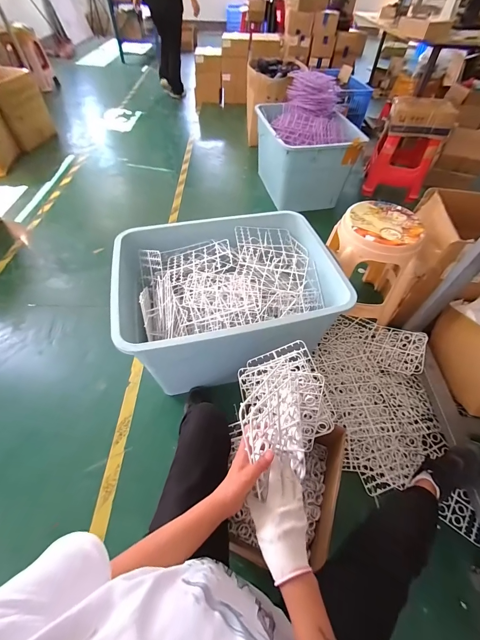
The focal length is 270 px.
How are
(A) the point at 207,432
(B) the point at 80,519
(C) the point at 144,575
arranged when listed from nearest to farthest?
1. (C) the point at 144,575
2. (A) the point at 207,432
3. (B) the point at 80,519

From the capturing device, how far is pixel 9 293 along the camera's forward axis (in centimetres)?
138.3

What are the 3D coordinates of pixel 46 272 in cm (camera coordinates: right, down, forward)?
(-105.4, -26.0, 148.7)

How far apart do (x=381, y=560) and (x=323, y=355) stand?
0.71m

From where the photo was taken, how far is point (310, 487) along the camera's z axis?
77.1 cm

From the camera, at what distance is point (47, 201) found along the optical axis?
1931 mm

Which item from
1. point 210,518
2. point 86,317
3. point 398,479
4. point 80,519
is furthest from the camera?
point 86,317

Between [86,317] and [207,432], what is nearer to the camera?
[207,432]

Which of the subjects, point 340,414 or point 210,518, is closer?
point 210,518

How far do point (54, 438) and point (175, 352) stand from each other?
0.66m

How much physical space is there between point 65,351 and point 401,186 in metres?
2.48

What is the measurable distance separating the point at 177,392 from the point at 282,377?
1.640 ft

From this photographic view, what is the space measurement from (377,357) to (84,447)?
1.28 metres

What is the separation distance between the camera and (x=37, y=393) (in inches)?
44.56

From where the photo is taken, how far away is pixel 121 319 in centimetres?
76.8

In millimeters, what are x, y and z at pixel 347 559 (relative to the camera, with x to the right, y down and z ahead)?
(211, 470, 533)

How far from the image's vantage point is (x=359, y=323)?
1243 mm

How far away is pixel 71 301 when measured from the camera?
4.633 ft

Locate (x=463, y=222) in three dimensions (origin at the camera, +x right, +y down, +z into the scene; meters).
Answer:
(0.955, -0.415, 1.164)

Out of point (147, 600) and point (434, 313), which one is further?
point (434, 313)

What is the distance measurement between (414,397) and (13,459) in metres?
1.54

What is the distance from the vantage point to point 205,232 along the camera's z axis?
42.03 inches

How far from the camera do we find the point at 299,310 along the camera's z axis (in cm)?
93.8
